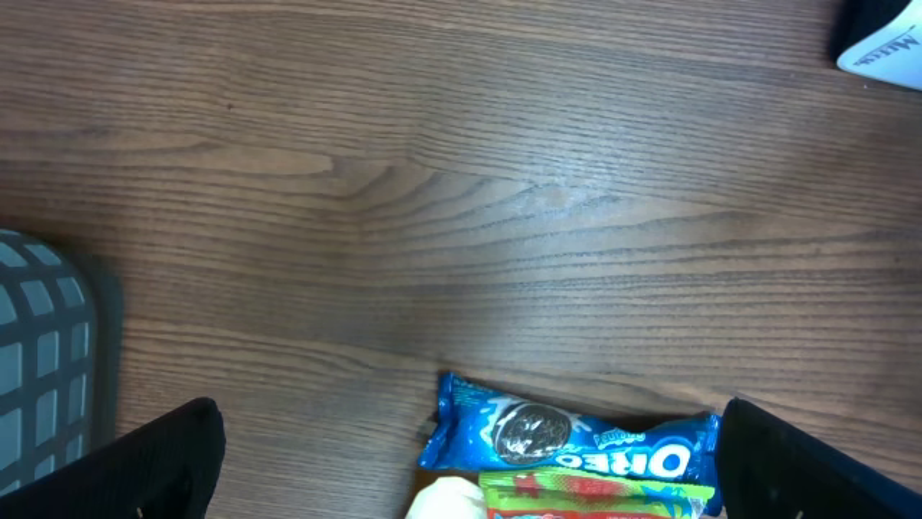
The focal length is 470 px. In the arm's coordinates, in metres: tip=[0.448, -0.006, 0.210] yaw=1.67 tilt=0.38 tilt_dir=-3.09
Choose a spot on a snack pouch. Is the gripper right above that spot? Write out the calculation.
Snack pouch: pixel (500, 433)
Spot straight below the gripper: (456, 287)
Gap right in the image ~ 0.027 m
Gap up in the image ~ -0.083 m
Image right, in the arm's axes = (cos(yaw), sin(yaw)) = (cos(1.67), sin(1.67)) = (-0.099, 0.995)
Image up, in the arm's axes = (-sin(yaw), cos(yaw)) = (-0.995, -0.099)
Move = gap right * image right + gap up * image up = 0.027 * (-0.099, 0.995) + (-0.083) * (-0.995, -0.099) = (0.080, 0.035) m
Goal = tip + move = (0.448, -0.006) + (0.080, 0.035) = (0.528, 0.029) m
Distance to move = sqrt(0.080**2 + 0.035**2) = 0.087 m
Lined up (within 0.02 m)? 0.087 >= 0.02, so no
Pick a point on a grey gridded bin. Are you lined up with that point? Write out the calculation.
Grey gridded bin: pixel (49, 316)
Spot straight below the gripper: (456, 287)
Gap right in the image ~ -0.206 m
Gap up in the image ~ -0.007 m
Image right, in the arm's axes = (cos(yaw), sin(yaw)) = (cos(1.67), sin(1.67)) = (-0.099, 0.995)
Image up, in the arm's axes = (-sin(yaw), cos(yaw)) = (-0.995, -0.099)
Move = gap right * image right + gap up * image up = -0.206 * (-0.099, 0.995) + (-0.007) * (-0.995, -0.099) = (0.027, -0.204) m
Goal = tip + move = (0.448, -0.006) + (0.027, -0.204) = (0.475, -0.210) m
Distance to move = sqrt(0.027**2 + (-0.204)**2) = 0.206 m
Lined up (within 0.02 m)? 0.206 >= 0.02, so no
